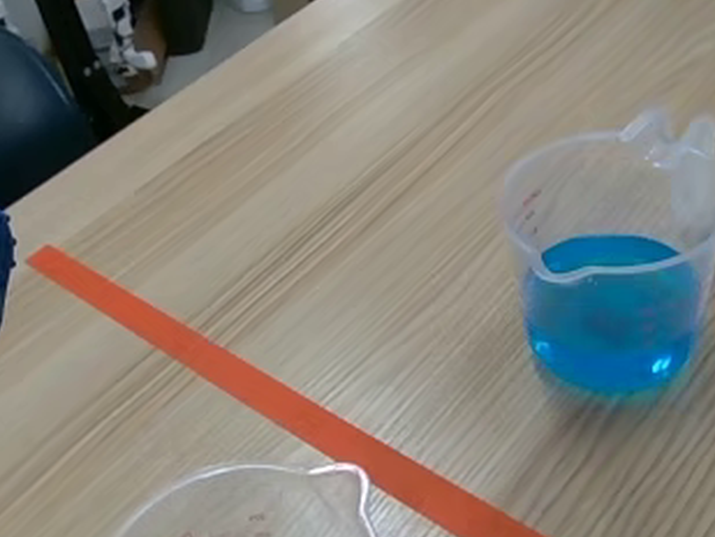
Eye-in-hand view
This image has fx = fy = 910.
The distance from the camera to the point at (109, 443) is 432 mm.
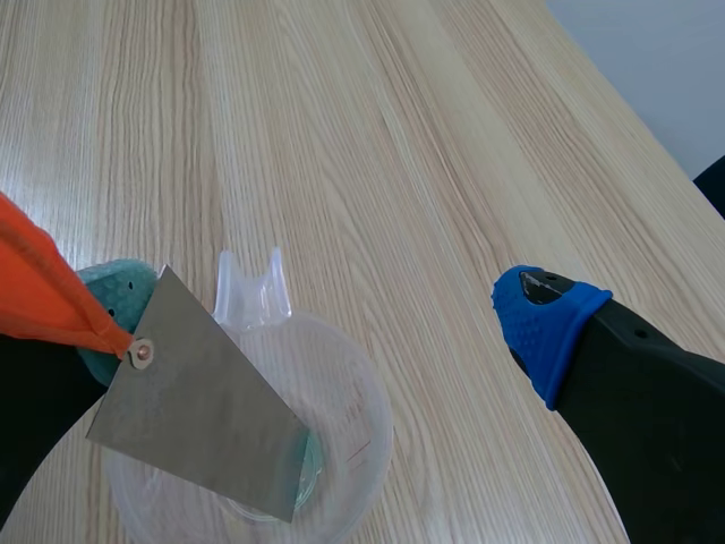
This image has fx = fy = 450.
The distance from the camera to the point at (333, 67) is 411 mm.
